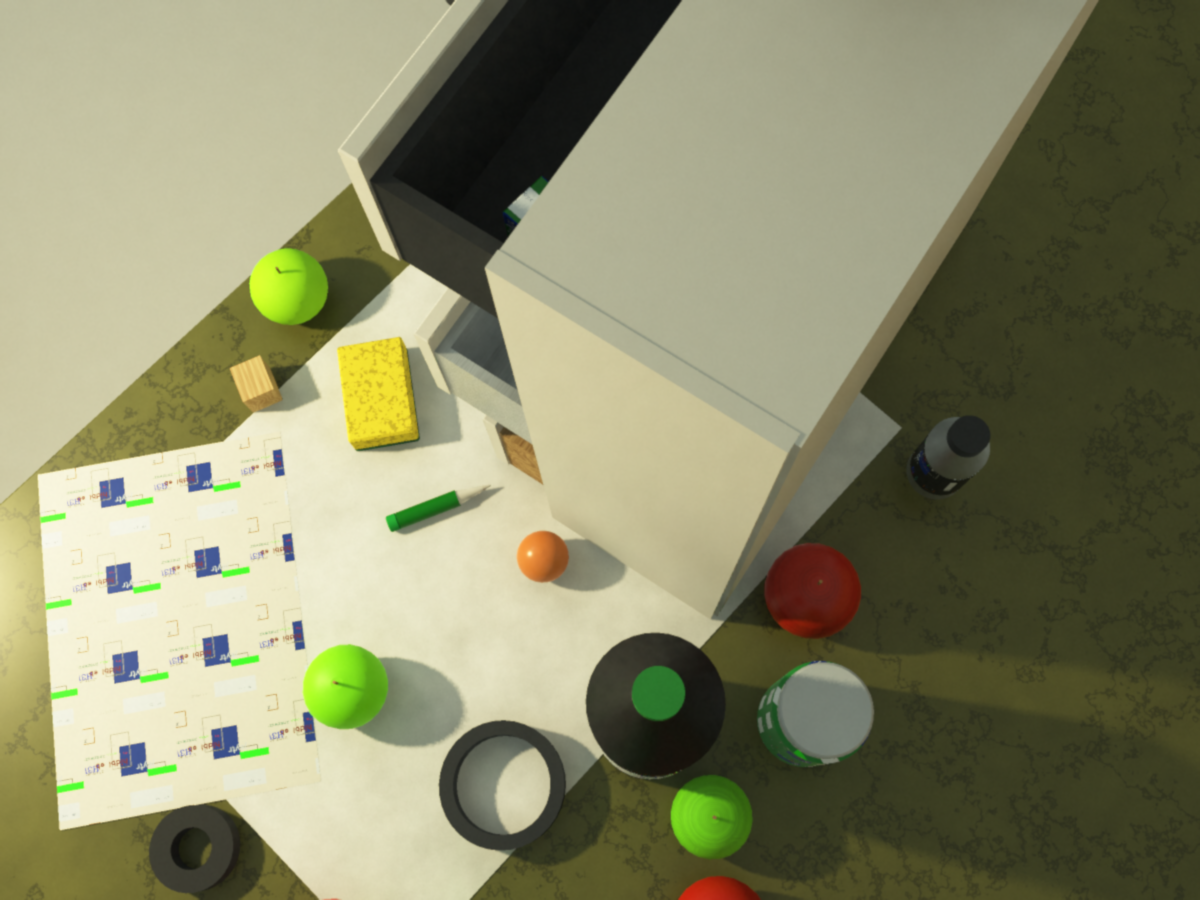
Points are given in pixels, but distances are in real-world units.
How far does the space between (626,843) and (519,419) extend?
1.168 feet

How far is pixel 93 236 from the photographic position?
210.1 cm

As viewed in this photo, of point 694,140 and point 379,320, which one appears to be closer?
point 694,140

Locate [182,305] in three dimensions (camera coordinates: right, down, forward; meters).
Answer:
(-0.688, -0.238, 2.064)

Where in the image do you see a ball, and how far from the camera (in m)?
(542, 556), 1.005 m

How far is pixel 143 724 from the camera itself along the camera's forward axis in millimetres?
1018

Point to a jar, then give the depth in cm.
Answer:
(815, 715), 87.9 cm

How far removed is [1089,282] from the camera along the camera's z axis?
3.623ft

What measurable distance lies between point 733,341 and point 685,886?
0.580 metres

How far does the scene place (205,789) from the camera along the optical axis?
1003 mm

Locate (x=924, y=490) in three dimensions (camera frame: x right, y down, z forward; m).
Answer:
(0.270, 0.034, 1.043)

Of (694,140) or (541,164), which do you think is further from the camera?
(541,164)

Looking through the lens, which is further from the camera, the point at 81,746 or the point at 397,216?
the point at 81,746

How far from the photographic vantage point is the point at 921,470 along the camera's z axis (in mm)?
1017

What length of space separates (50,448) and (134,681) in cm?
111.2

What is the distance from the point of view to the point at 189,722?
1018mm

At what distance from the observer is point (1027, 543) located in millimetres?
1043

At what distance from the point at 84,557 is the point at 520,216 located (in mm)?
628

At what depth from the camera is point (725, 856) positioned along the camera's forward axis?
0.950 metres
